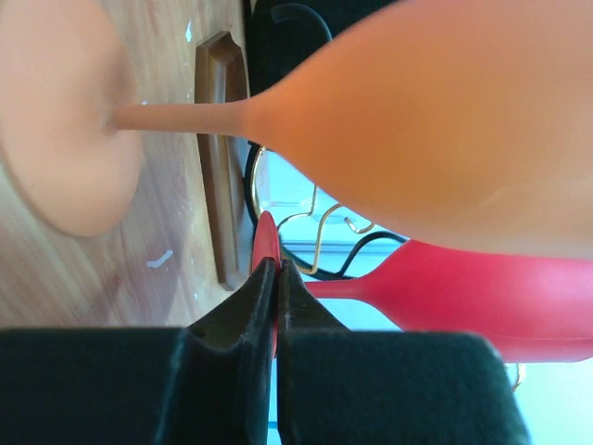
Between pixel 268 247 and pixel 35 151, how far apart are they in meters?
0.092

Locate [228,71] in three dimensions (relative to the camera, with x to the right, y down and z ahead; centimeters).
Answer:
(-4.6, -10.4, 25.3)

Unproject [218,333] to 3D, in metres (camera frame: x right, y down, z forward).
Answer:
(-0.016, 0.023, 0.075)

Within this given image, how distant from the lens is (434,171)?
0.271 ft

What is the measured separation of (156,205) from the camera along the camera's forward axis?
0.172 metres

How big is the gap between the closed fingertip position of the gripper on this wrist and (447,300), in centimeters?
8.8

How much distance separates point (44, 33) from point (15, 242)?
55mm

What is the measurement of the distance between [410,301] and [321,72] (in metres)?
0.132

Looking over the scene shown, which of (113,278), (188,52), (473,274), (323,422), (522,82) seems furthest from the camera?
(188,52)

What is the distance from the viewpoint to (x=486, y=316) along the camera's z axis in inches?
6.58

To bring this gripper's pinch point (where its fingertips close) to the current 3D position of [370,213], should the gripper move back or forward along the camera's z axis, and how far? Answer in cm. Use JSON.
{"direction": "back", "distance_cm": 4.9}

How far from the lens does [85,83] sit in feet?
0.368

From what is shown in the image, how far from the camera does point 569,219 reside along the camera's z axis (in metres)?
0.084

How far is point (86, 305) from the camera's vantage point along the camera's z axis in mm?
116

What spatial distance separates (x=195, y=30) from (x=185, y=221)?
0.122 m

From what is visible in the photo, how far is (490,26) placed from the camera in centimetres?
7.2

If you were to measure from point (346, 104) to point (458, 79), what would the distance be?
25 mm

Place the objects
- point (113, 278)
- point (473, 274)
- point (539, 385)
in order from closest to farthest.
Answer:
1. point (113, 278)
2. point (473, 274)
3. point (539, 385)

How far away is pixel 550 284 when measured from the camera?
16.2 cm

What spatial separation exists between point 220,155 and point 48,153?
0.513 ft

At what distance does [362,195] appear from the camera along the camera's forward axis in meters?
0.094

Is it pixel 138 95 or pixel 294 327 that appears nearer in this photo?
pixel 294 327

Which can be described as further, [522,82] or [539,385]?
[539,385]

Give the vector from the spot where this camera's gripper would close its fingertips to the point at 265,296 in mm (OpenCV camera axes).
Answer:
(-2, 2, -47)

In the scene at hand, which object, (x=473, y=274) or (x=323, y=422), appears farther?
(x=473, y=274)

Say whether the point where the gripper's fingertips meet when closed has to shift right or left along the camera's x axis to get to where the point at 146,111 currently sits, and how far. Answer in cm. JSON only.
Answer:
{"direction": "left", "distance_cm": 4.0}

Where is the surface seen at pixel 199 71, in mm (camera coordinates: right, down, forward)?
(-61, -95, 231)
